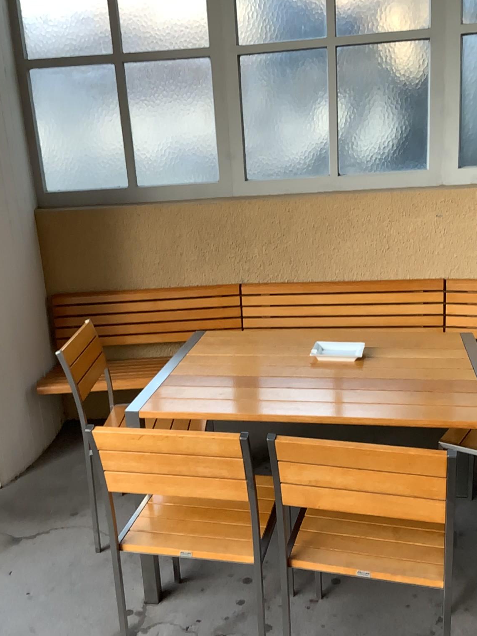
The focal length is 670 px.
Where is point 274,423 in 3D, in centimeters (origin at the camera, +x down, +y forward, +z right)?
(32, 205, 11)

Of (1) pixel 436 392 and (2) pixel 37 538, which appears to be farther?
(2) pixel 37 538

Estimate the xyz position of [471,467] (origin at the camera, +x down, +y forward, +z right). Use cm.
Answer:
(48, 216, 75)

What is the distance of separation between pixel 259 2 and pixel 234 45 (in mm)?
250

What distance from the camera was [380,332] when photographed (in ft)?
10.0

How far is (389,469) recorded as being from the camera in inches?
63.3

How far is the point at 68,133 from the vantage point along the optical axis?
146 inches

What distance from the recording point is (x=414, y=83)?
3.44 metres

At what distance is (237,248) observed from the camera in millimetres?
3670

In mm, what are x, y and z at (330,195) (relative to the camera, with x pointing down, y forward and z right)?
(-653, 3553, 493)

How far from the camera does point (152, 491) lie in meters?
1.83

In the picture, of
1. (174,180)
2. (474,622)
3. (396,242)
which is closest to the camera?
(474,622)

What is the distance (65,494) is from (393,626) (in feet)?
5.38

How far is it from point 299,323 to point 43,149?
1722 millimetres

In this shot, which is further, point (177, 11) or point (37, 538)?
point (177, 11)

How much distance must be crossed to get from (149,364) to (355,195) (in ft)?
4.69

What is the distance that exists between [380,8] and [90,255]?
2.00 m

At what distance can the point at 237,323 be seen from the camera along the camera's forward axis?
144 inches

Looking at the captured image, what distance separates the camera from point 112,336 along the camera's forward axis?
374cm

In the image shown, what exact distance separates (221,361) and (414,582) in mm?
1155

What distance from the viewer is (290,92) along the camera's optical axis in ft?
11.7

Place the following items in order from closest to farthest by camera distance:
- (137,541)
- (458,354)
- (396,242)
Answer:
(137,541) → (458,354) → (396,242)

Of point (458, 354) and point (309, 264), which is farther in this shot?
point (309, 264)
